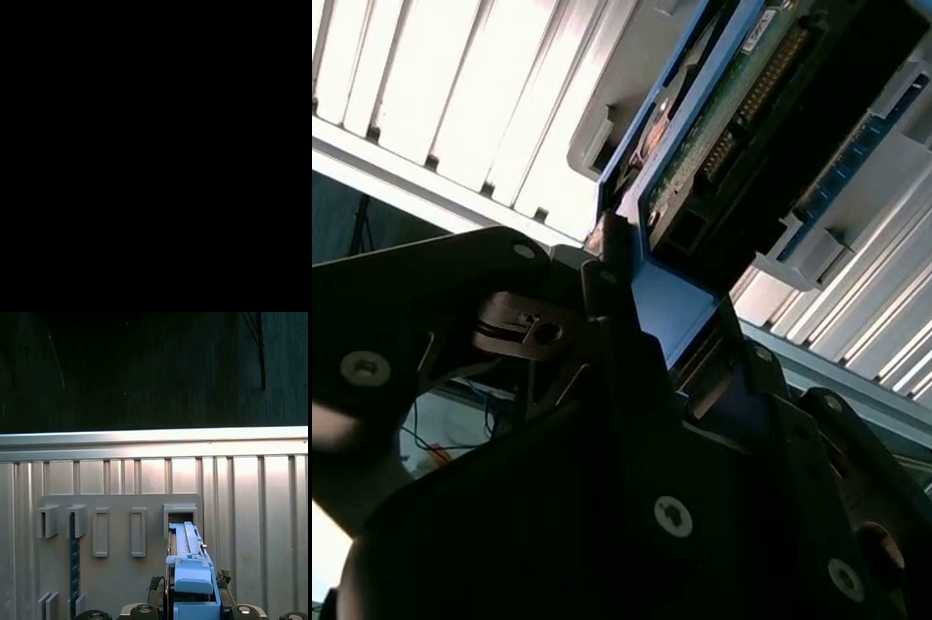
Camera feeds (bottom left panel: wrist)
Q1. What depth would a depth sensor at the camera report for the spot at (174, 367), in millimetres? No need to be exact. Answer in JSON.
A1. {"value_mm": 1169}

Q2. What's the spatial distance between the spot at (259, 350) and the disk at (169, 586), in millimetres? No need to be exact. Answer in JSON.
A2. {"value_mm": 1111}

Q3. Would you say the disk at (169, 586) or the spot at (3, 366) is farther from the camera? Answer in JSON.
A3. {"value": "spot at (3, 366)"}

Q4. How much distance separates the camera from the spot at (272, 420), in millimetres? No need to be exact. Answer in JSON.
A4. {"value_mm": 1129}

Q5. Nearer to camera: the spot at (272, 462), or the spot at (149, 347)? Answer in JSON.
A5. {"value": "spot at (272, 462)"}

